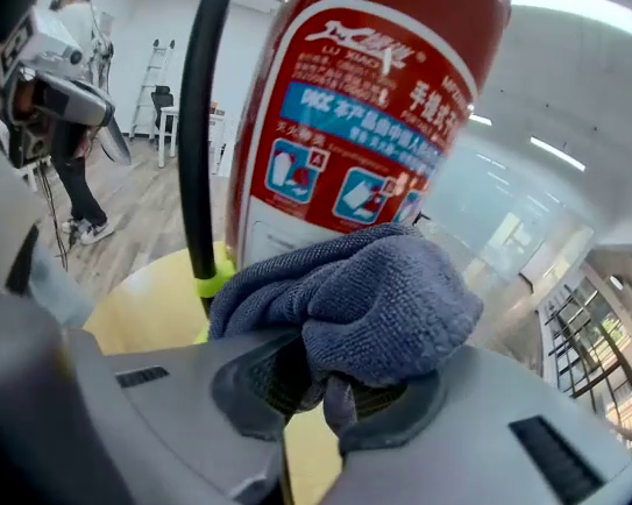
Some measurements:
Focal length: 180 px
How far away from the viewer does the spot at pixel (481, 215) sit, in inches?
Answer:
Its depth is about 131.8 in.
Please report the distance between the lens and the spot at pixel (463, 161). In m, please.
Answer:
Roughly 3.558 m.
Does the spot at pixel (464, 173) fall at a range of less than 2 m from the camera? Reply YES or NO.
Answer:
NO.
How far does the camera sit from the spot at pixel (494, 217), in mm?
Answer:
That's 3066 mm.
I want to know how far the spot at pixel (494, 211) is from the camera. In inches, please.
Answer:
The depth is 120.3 in.
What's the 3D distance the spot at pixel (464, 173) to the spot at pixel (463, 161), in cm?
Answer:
My estimate is 40.2 cm.
